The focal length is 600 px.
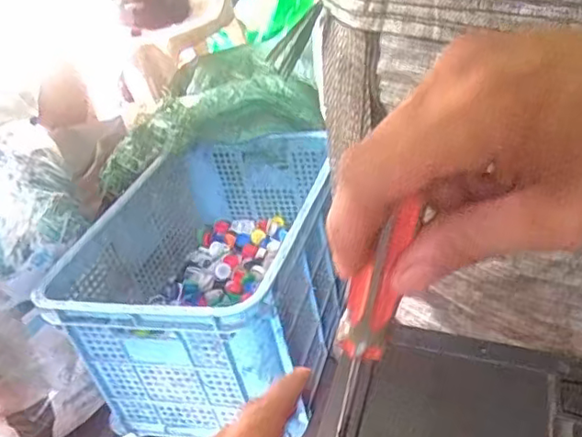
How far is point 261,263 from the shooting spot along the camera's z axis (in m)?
1.201

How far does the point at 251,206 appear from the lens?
1292 mm

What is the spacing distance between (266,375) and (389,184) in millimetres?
721

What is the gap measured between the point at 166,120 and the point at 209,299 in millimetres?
411

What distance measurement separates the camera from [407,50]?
0.563 m

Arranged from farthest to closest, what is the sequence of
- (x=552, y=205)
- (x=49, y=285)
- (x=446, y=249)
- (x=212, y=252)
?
(x=212, y=252) > (x=49, y=285) > (x=446, y=249) > (x=552, y=205)

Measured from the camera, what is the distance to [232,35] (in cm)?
164.5

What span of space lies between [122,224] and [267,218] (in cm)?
32.9

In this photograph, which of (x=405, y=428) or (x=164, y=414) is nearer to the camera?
(x=405, y=428)

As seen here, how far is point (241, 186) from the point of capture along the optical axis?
49.98 inches

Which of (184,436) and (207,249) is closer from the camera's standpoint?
(184,436)

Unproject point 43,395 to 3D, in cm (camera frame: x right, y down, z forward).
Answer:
(-37.5, 27.3, 97.7)

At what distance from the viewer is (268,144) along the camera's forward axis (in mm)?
1190

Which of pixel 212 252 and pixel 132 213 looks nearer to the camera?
pixel 132 213

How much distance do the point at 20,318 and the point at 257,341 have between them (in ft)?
1.187

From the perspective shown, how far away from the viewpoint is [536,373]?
14.73 inches

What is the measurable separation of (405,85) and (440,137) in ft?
1.404

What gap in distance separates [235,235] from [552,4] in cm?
93.4

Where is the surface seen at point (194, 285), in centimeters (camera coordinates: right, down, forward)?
(-18.4, 13.2, 119.8)

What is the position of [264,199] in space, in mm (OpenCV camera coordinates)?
(-51, -39, 1277)

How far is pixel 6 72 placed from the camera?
5.550 feet

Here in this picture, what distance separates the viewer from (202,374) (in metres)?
0.891

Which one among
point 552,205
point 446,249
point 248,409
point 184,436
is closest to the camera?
point 552,205
